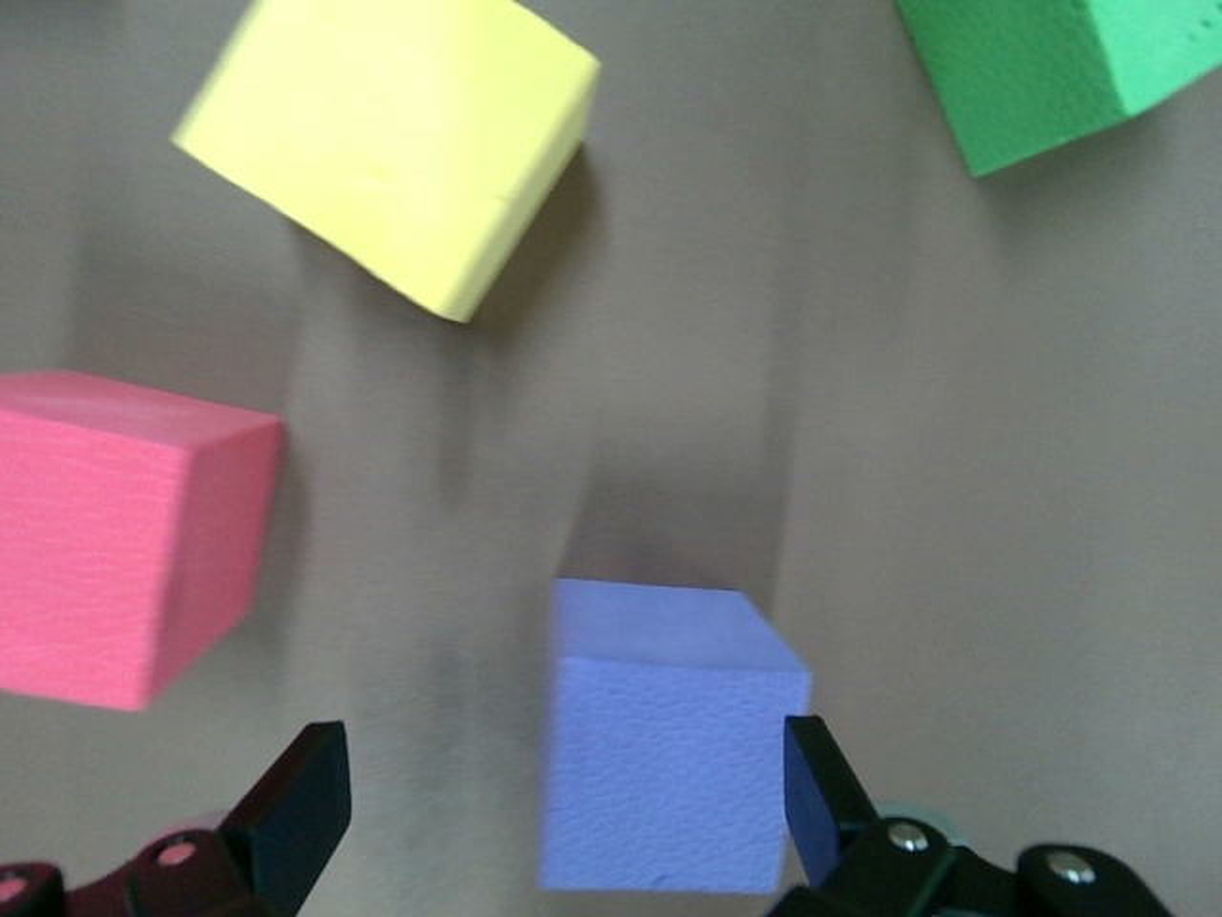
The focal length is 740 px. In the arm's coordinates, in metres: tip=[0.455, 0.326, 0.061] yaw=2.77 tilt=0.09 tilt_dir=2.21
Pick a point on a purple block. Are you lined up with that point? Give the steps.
Purple block: at (669, 736)
Going straight down, the gripper lands at: (566, 716)
Error right in the image: about 0.024 m
Error up in the image: about -0.006 m
Image right, in the arm's axes = (cos(yaw), sin(yaw)) = (cos(2.77), sin(2.77)) = (-0.932, 0.363)
Image up, in the arm's axes = (-sin(yaw), cos(yaw)) = (-0.363, -0.932)
Move = error right * image right + error up * image up = 0.024 * (-0.932, 0.363) + (-0.006) * (-0.363, -0.932) = (-0.020, 0.014) m
Target = tip + move = (0.455, 0.326) + (-0.020, 0.014) = (0.435, 0.340) m
Distance to move = sqrt((-0.020)^2 + 0.014^2) = 0.024 m
Lined up (within 0.02 m)? 0.024 >= 0.02, so no
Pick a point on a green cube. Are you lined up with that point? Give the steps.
Green cube: at (1070, 67)
Going straight down, the gripper lands at: (566, 716)
Error right in the image: about 0.121 m
Error up in the image: about 0.147 m
Image right, in the arm's axes = (cos(yaw), sin(yaw)) = (cos(2.77), sin(2.77)) = (-0.932, 0.363)
Image up, in the arm's axes = (-sin(yaw), cos(yaw)) = (-0.363, -0.932)
Move = error right * image right + error up * image up = 0.121 * (-0.932, 0.363) + 0.147 * (-0.363, -0.932) = (-0.166, -0.093) m
Target = tip + move = (0.455, 0.326) + (-0.166, -0.093) = (0.289, 0.233) m
Distance to move = sqrt((-0.166)^2 + (-0.093)^2) = 0.190 m
Lined up (within 0.02 m)? 0.190 >= 0.02, so no
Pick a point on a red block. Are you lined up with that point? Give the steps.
Red block: at (125, 533)
Going straight down, the gripper lands at: (566, 716)
Error right in the image: about -0.091 m
Error up in the image: about 0.047 m
Image right, in the arm's axes = (cos(yaw), sin(yaw)) = (cos(2.77), sin(2.77)) = (-0.932, 0.363)
Image up, in the arm's axes = (-sin(yaw), cos(yaw)) = (-0.363, -0.932)
Move = error right * image right + error up * image up = -0.091 * (-0.932, 0.363) + 0.047 * (-0.363, -0.932) = (0.068, -0.077) m
Target = tip + move = (0.455, 0.326) + (0.068, -0.077) = (0.523, 0.249) m
Distance to move = sqrt(0.068^2 + (-0.077)^2) = 0.103 m
Lined up (within 0.02 m)? 0.103 >= 0.02, so no
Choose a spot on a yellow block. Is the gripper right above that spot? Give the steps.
Yellow block: at (392, 146)
Going straight down, the gripper lands at: (566, 716)
Error right in the image: about -0.032 m
Error up in the image: about 0.125 m
Image right, in the arm's axes = (cos(yaw), sin(yaw)) = (cos(2.77), sin(2.77)) = (-0.932, 0.363)
Image up, in the arm's axes = (-sin(yaw), cos(yaw)) = (-0.363, -0.932)
Move = error right * image right + error up * image up = -0.032 * (-0.932, 0.363) + 0.125 * (-0.363, -0.932) = (-0.016, -0.128) m
Target = tip + move = (0.455, 0.326) + (-0.016, -0.128) = (0.439, 0.198) m
Distance to move = sqrt((-0.016)^2 + (-0.128)^2) = 0.129 m
Lined up (within 0.02 m)? 0.129 >= 0.02, so no
